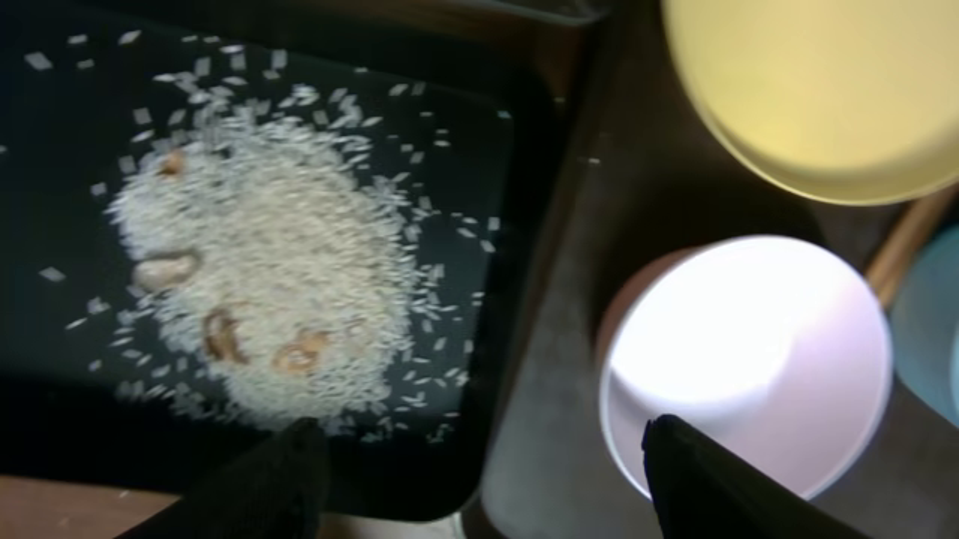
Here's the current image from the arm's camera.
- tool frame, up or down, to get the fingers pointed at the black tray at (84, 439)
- Shift down.
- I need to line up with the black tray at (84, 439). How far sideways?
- Something like 166 millimetres to the left.
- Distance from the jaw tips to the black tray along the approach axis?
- 78 millimetres from the fingertips.
